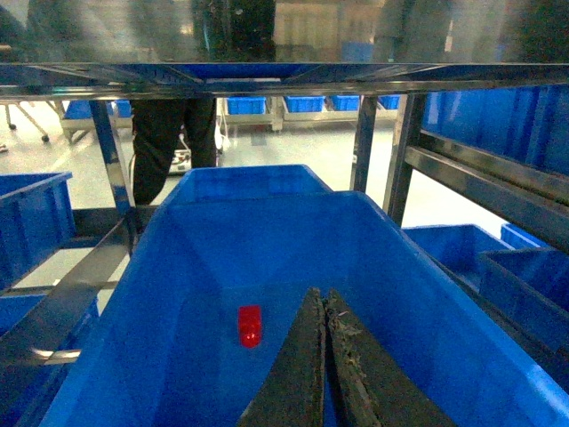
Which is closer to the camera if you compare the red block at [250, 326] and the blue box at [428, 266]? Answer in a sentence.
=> Of the blue box at [428, 266] and the red block at [250, 326], the one nearer the lens is the blue box.
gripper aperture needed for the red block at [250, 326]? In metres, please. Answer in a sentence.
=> Edge to edge, the red block at [250, 326] spans 0.032 metres.
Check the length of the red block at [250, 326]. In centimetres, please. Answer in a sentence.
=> At its longest, the red block at [250, 326] measures roughly 6.3 centimetres.
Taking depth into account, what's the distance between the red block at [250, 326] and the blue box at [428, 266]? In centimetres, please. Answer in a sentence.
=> The direct distance between the red block at [250, 326] and the blue box at [428, 266] works out to 25.8 centimetres.
